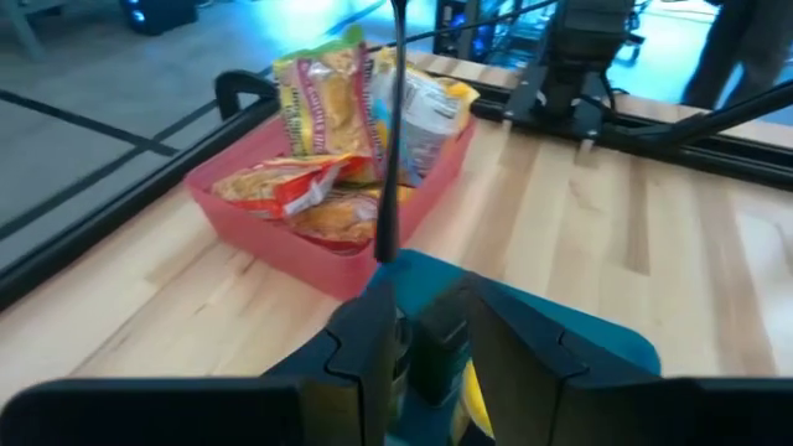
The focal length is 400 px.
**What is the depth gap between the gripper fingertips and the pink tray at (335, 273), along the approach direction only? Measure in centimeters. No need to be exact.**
18 cm

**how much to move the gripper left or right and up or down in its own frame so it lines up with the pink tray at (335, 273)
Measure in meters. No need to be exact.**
0.06 m left, then 0.08 m down

